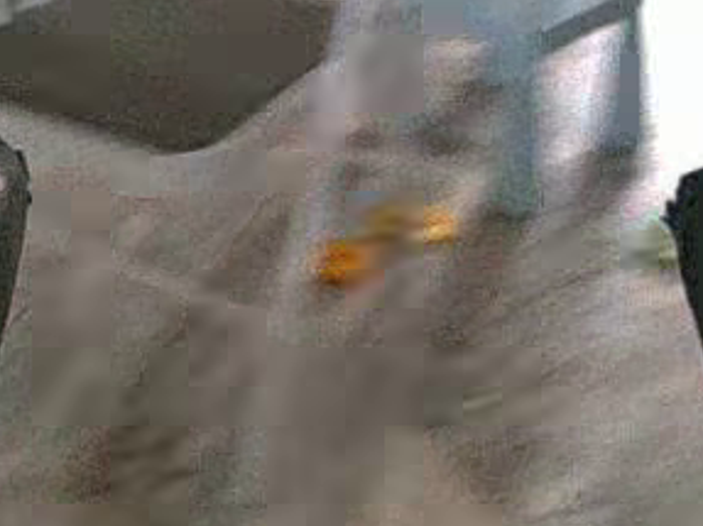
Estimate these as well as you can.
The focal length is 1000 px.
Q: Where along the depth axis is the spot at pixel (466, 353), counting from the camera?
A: 118 centimeters
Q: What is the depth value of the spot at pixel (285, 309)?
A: 99 centimeters
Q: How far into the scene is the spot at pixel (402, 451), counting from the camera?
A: 108 centimeters
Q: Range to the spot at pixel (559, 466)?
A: 106 centimeters
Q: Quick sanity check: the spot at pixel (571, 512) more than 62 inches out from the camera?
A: no
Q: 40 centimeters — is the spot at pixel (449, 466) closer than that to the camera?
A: no
